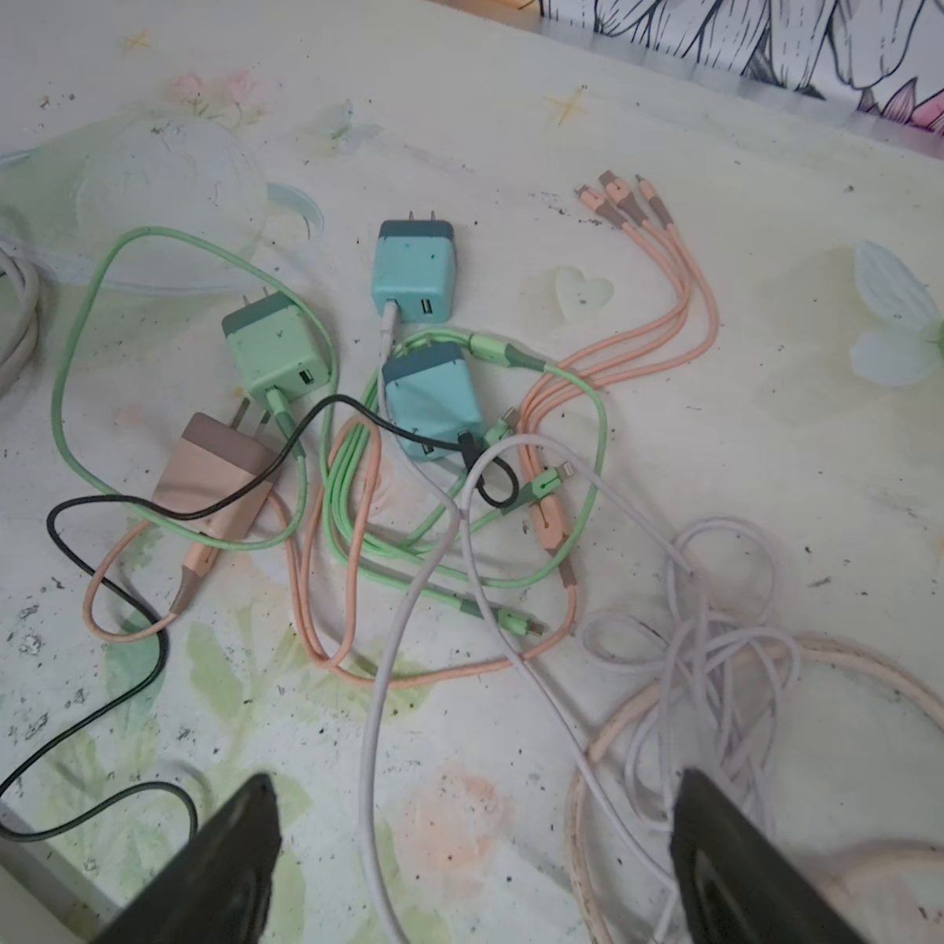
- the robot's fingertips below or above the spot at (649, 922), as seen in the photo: above
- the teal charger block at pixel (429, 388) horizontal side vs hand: left
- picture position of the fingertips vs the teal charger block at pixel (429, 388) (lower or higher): lower
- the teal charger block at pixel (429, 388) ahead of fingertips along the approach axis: 18.7 centimetres
